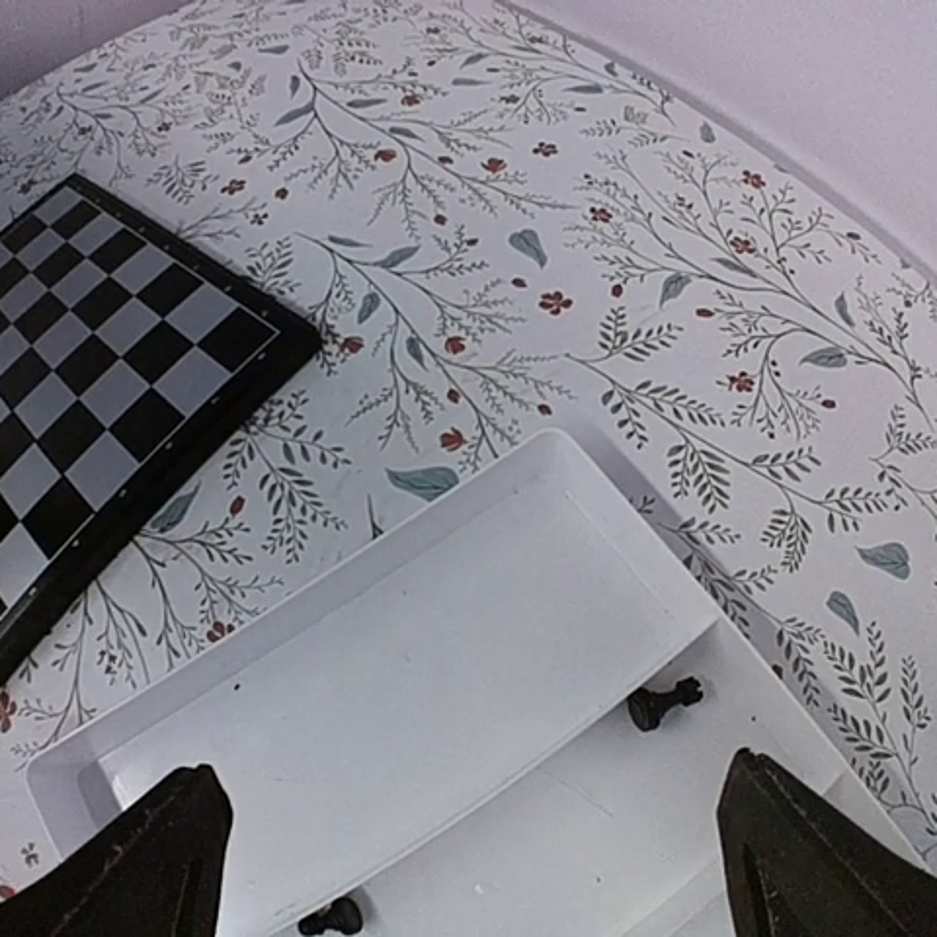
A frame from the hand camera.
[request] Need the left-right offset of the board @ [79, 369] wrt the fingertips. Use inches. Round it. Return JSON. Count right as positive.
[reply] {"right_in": -8}
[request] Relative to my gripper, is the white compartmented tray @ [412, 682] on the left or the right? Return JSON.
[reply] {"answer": "left"}
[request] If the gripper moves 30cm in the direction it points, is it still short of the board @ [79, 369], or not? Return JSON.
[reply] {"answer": false}
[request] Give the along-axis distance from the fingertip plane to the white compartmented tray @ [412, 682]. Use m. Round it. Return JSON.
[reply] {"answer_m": 0.13}
